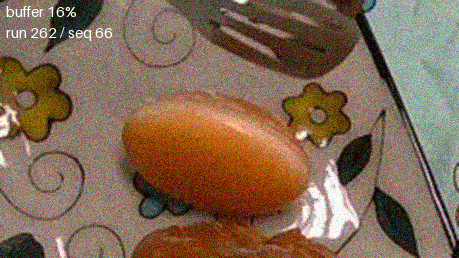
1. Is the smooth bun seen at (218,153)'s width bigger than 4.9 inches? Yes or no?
no
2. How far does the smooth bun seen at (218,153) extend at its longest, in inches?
3.3 inches
